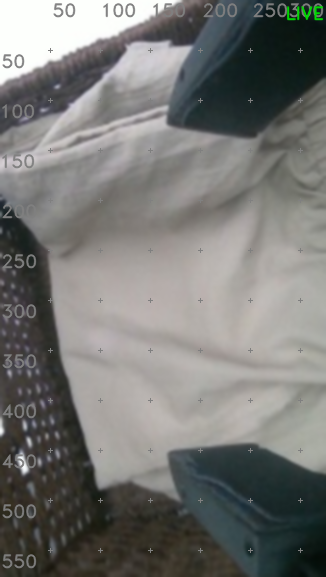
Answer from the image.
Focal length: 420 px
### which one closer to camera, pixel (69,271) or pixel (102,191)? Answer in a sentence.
Looking at pixel (69,271) and pixel (102,191), what sits nearer the lens is pixel (102,191).

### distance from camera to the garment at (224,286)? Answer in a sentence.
The depth at the garment at (224,286) is 27.0 centimetres.

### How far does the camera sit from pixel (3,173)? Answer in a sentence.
Pixel (3,173) has a depth from the camera of 23.6 centimetres.

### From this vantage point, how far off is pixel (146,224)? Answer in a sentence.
In this image, the depth of pixel (146,224) is roughly 28.7 centimetres.

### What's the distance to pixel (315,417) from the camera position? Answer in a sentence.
From the lens, pixel (315,417) is about 24.3 centimetres away.

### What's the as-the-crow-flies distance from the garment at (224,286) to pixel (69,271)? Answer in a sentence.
distance from the garment at (224,286) to pixel (69,271) is roughly 11.4 centimetres

